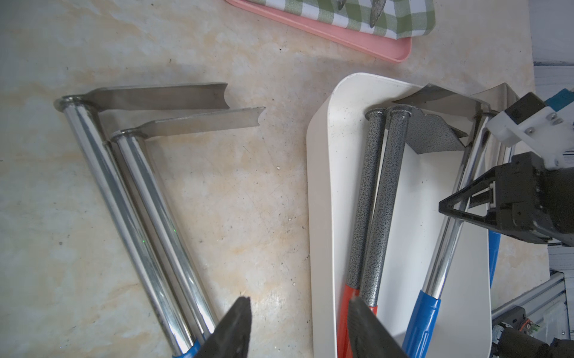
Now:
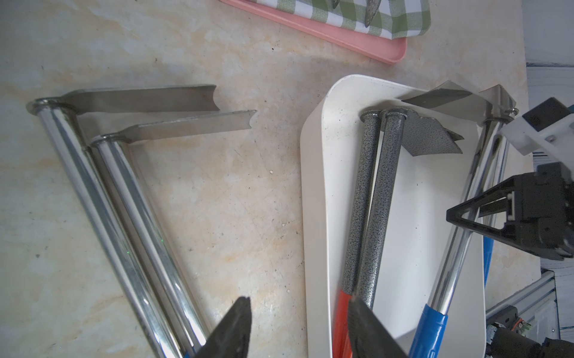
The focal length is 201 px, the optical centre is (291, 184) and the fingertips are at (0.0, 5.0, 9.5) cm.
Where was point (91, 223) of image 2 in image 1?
[110, 213]
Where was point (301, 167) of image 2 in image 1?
[307, 163]
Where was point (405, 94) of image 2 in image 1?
[409, 92]
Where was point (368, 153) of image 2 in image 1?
[372, 150]
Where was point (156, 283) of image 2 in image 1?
[169, 272]
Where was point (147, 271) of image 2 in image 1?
[161, 260]
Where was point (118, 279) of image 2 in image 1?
[134, 267]
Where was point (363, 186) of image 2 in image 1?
[368, 182]
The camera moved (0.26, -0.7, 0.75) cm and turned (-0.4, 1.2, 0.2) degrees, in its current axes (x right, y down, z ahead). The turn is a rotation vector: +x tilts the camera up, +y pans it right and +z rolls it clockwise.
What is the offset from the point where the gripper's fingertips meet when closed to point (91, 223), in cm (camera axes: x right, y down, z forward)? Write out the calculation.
In image 1: (110, 213)
Lens distortion: small
Without the rotation = (110, 213) rotated by (0.4, -1.2, -0.2) degrees = (103, 213)
Disparity in x = 103 - 91 = 12 px
Pixels from centre = 103 - 291 = -188 px
Depth = (focal length × move right - pixels from centre × move ahead) / disparity = (201 × 0.26 - (-188) × 0.75) / 12 = (52.26 - (-141)) / 12 = 193.26 / 12 = 16.1 cm
Right of the camera ≈ -16.1 cm
Down from the camera ≈ 2.8 cm
Offset = (right, down, depth) - fingertips = (-16.1, 2.8, 16.1) - (0.0, 5.0, 9.5) = (-16.1, -2.2, 6.6) cm
Between the fingers? no
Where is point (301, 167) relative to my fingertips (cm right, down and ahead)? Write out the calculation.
In image 1: (307, 163)
Lens distortion: small
Without the rotation = (307, 163) rotated by (0.4, -1.2, -0.2) degrees = (303, 162)
Disparity in y = 162 - 167 = -5 px, too small to triangulate
Estimated depth ≈ 24.9 cm
Right of the camera = (x - centre x) × depth / focal length = (301 - 291) × 24.9 / 201 = 1.2 cm
Down from the camera = (y - centre y) × depth / focal length = (167 - 184) × 24.9 / 201 = -2.1 cm
Offset = (right, down, depth) - fingertips = (1.2, -2.1, 24.9) - (0.0, 5.0, 9.5) = (1.2, -7.1, 15.4) cm
Between the fingers? no
